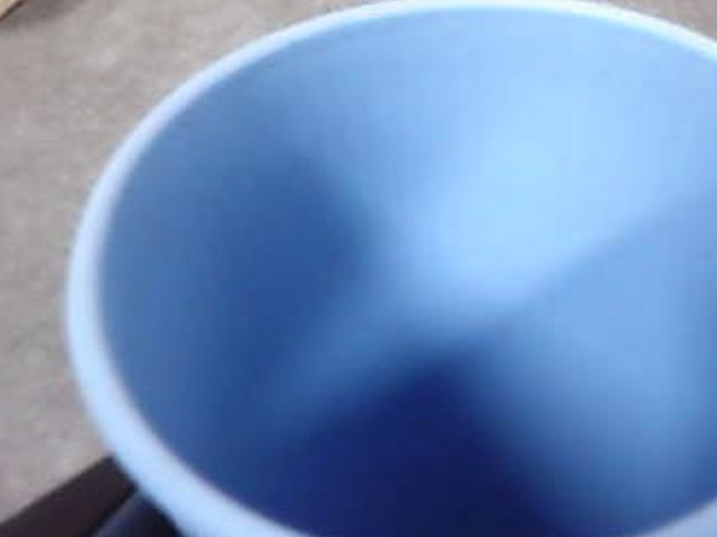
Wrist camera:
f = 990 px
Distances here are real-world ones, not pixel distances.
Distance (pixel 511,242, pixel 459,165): 14mm
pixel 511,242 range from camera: 131mm
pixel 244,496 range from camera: 123mm
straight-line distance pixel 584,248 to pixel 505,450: 40mm
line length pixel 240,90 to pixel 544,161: 39mm
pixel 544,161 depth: 123mm
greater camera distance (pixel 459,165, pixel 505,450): Pixel 505,450
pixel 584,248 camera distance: 127mm
